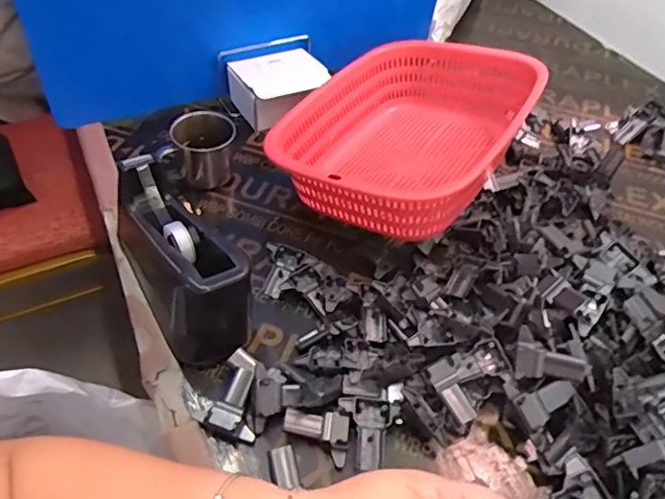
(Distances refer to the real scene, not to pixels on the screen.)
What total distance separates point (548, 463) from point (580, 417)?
5.0 centimetres

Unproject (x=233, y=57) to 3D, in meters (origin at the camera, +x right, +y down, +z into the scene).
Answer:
(-0.141, -0.274, 0.774)

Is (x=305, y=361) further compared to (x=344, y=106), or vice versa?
(x=344, y=106)

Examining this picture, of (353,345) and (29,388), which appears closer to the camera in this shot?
(353,345)

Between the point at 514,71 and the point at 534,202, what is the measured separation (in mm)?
178

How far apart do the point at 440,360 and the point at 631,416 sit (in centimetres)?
16.7

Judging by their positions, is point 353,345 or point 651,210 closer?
point 353,345

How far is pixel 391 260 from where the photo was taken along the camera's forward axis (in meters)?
0.60

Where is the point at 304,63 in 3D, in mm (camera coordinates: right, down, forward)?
(-43, -285, 839)

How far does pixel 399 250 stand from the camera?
0.61 m

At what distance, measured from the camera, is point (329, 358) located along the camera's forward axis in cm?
52.4

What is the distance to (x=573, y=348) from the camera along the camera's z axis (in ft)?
1.60

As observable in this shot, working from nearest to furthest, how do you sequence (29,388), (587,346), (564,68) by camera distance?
(587,346) → (29,388) → (564,68)

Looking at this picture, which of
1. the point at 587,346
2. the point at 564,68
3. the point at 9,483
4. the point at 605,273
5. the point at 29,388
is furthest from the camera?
the point at 564,68

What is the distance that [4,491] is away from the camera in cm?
31.7

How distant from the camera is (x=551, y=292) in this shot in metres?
0.54

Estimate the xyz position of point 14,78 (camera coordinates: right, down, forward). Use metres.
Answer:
(-0.760, -0.410, 1.278)

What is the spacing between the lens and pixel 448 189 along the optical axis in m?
0.53

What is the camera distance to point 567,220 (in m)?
0.67

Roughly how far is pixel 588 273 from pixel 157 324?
0.43m

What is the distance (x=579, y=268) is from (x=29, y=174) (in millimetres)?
1028

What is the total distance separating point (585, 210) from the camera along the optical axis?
2.289 ft

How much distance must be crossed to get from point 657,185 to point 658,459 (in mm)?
445
